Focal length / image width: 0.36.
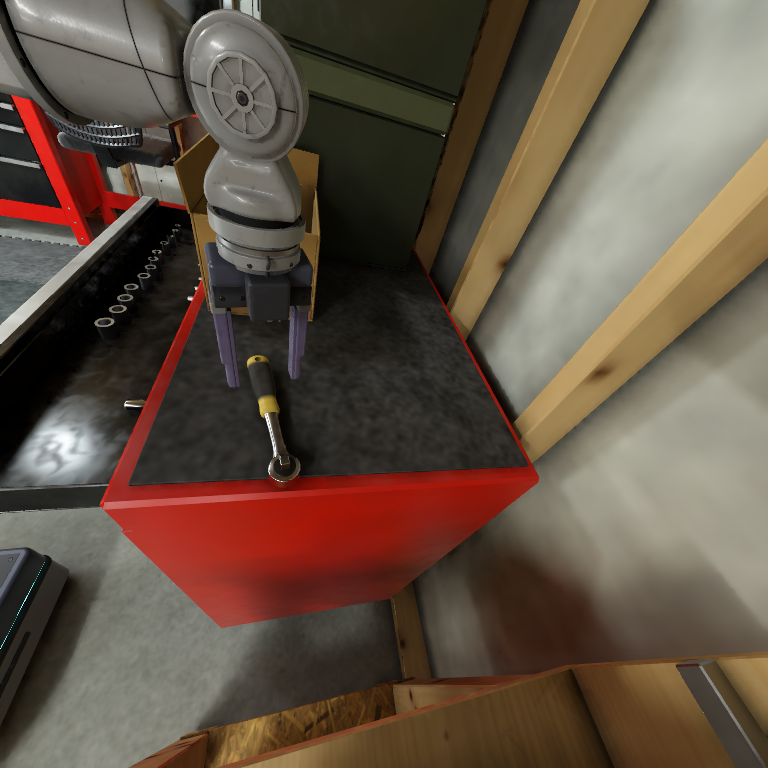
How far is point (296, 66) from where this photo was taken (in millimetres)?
172

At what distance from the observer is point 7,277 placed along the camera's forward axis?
5.927ft

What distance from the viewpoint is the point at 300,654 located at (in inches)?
39.20

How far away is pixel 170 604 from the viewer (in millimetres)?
1004

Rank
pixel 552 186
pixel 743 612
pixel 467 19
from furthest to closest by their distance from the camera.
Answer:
pixel 552 186
pixel 467 19
pixel 743 612

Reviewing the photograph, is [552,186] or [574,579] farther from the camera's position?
[552,186]

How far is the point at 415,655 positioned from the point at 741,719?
41.07 inches

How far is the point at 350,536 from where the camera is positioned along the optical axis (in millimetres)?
478

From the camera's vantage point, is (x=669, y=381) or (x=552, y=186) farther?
(x=552, y=186)

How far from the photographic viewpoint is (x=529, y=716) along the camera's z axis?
1.184 feet

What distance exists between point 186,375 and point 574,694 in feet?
2.13

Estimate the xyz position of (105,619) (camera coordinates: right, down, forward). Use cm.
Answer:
(-86.5, 73.2, 94.5)

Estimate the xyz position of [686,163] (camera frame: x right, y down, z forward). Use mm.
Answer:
(404, -294, 406)

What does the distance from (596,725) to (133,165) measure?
2902 mm

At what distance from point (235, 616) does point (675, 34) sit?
1411mm

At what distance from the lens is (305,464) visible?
0.36 metres

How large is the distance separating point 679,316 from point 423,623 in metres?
1.22

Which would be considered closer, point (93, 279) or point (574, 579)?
point (574, 579)

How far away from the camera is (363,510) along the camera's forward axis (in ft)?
1.34

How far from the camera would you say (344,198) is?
647 millimetres

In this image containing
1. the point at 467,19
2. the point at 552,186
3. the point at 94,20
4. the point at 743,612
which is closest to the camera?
the point at 94,20

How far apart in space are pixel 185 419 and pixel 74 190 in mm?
2853

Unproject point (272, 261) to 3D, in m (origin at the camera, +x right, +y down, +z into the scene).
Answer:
(-0.085, -0.094, 0.232)
